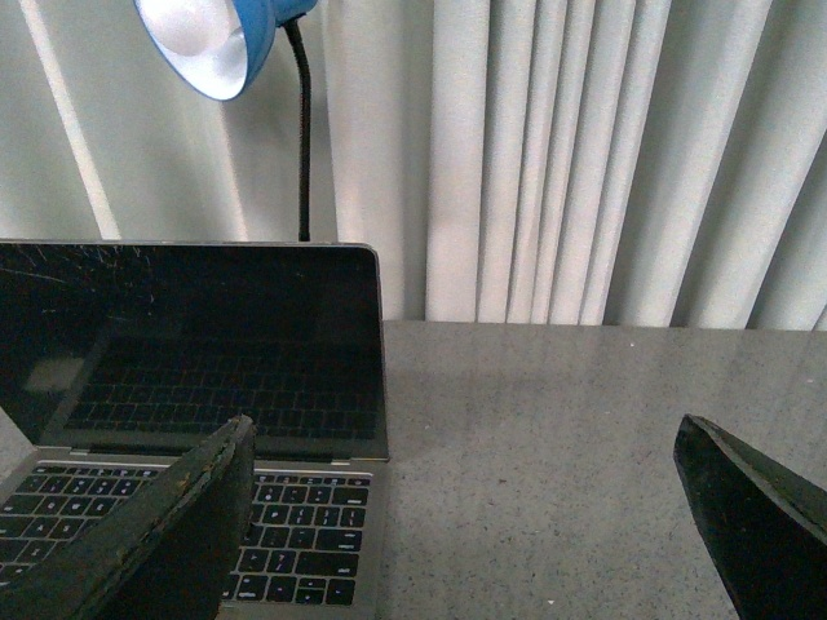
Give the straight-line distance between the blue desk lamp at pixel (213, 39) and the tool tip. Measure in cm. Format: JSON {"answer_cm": 36.7}
